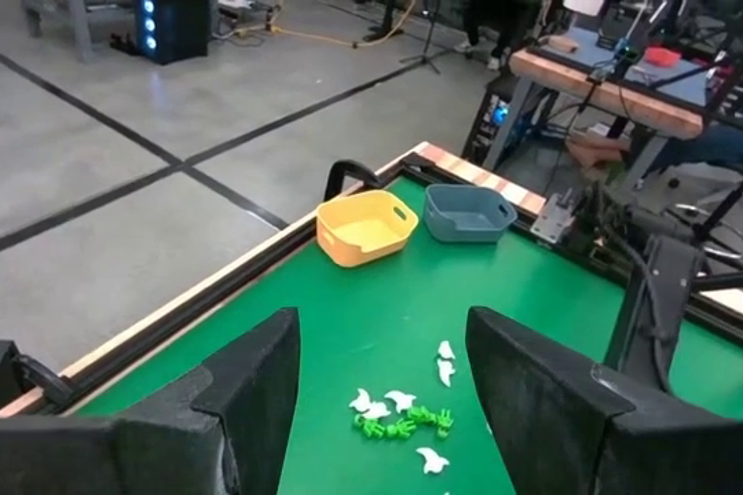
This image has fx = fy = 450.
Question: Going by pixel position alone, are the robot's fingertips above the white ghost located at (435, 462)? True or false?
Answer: True.

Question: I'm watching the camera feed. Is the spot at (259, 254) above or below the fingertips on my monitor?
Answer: The spot at (259, 254) appears above the fingertips in the photo.

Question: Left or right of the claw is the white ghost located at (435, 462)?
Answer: It's right for the white ghost located at (435, 462).

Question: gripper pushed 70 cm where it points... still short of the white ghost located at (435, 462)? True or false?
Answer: False

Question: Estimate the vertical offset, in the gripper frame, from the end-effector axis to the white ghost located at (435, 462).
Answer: Move 32.8 cm down.

